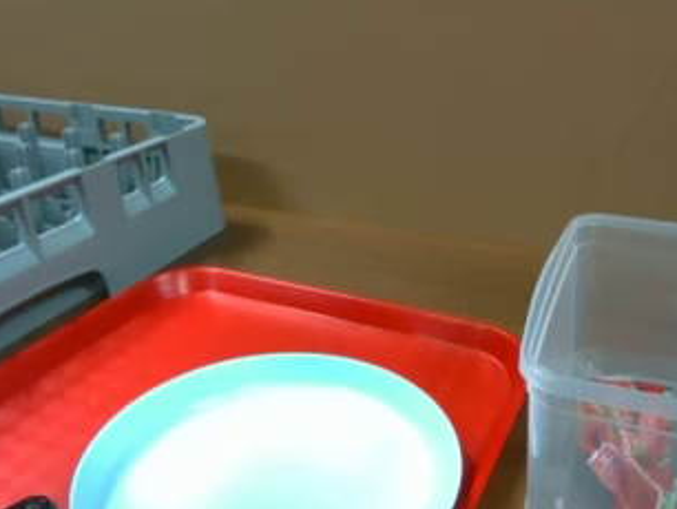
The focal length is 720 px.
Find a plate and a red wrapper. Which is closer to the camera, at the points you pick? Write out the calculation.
Plate: at (268, 481), depth ~ 36.1 cm
Red wrapper: at (622, 434), depth ~ 27.4 cm
Compare the depths: 27.4 < 36.1
Answer: red wrapper
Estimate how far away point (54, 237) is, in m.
0.486
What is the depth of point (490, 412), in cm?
41.7
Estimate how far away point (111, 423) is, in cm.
36.8
